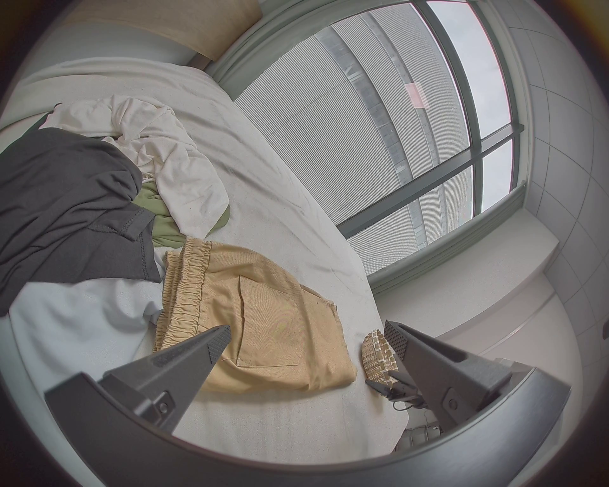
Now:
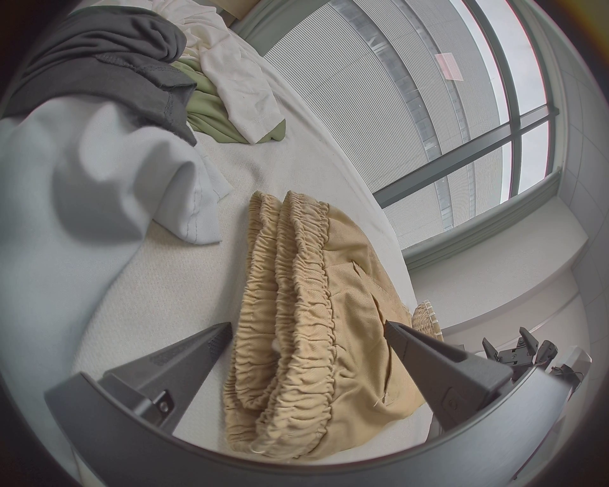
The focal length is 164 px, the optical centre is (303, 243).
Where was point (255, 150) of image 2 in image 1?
hidden
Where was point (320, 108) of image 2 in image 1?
[286, 149]
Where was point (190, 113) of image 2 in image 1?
[155, 237]
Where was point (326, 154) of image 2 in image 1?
[275, 213]
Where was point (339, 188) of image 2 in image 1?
[281, 247]
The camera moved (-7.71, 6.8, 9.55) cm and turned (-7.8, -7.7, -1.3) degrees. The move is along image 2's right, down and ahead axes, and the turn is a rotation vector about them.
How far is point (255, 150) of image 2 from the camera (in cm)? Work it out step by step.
Match in image 1: hidden, so can't triangulate
Depth by eye: about 15.6 cm
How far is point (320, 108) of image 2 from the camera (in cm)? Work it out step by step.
Match in image 1: (286, 149)
Lens distortion: too large to triangulate
Depth by eye: about 87.5 cm
